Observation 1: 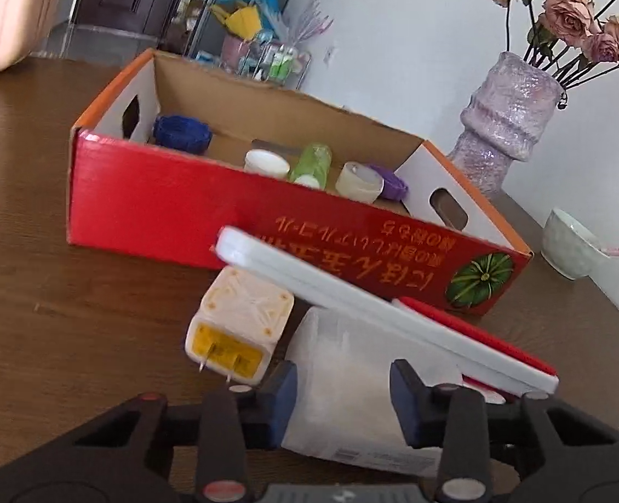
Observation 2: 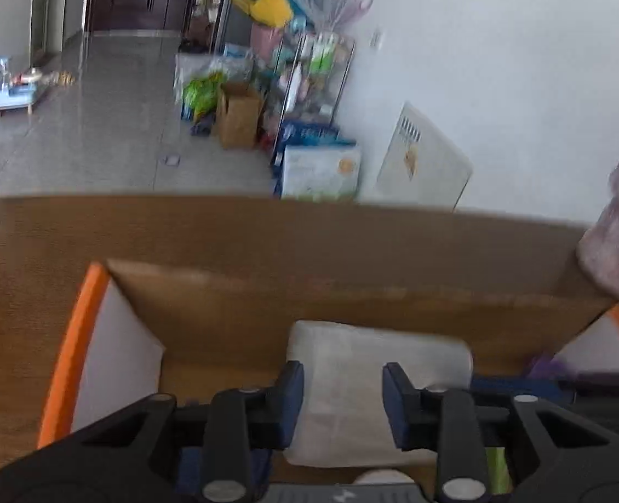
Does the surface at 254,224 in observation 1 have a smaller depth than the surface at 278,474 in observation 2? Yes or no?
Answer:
No.
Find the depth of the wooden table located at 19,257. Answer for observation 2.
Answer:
23.4 cm.
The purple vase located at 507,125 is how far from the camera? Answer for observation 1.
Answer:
55.1 cm.
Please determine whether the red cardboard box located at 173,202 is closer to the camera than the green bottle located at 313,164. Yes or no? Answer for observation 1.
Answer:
Yes.
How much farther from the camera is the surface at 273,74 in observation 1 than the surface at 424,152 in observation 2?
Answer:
66.3 cm.
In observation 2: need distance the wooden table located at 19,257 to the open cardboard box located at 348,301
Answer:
22.7 cm.
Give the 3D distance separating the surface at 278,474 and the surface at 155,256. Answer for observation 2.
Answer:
16.6 cm.
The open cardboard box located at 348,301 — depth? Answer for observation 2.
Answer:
19.1 cm.
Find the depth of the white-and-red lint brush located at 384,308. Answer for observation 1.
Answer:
20.5 cm.
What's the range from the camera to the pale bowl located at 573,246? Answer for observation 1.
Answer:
49.0 cm.
